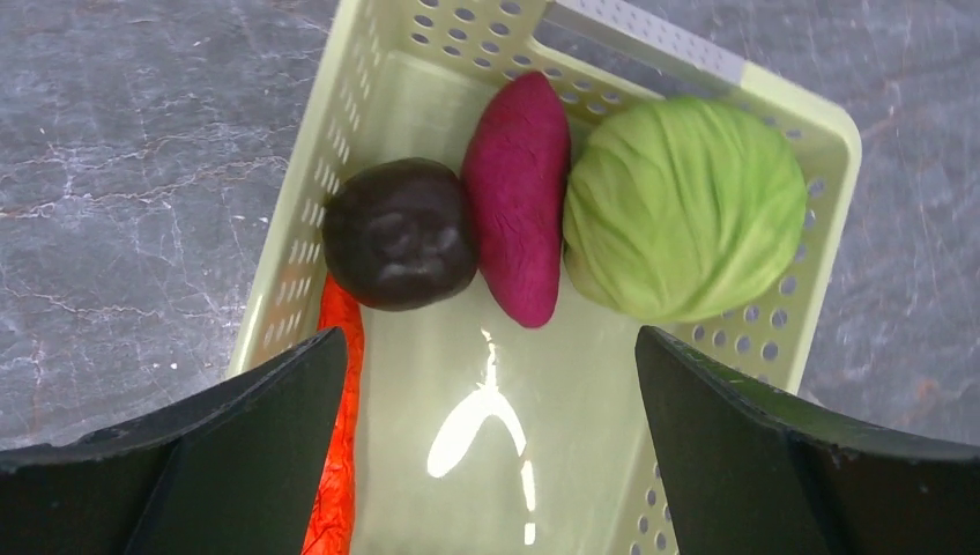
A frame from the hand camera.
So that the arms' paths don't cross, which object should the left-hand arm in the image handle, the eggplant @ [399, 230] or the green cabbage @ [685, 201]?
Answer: The eggplant.
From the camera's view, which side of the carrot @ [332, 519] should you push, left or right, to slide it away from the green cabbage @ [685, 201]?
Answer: Right.
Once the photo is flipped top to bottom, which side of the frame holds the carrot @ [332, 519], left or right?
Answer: Left.
